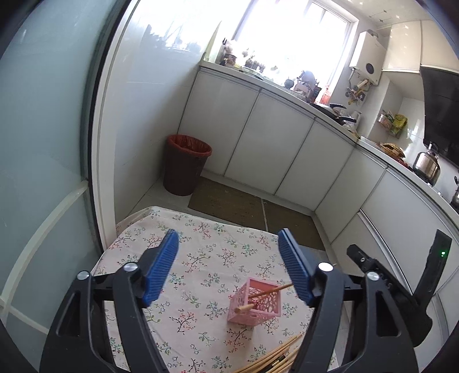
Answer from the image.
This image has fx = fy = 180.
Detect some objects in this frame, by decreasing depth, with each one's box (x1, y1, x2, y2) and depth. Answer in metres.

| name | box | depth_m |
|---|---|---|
| brown floor mat | [264, 201, 325, 250] | 1.240 |
| brown floor mat | [188, 177, 266, 231] | 1.131 |
| black frying pan | [310, 103, 357, 126] | 1.092 |
| brown trash can | [163, 134, 212, 196] | 0.887 |
| pink plastic basket | [227, 277, 281, 326] | 0.300 |

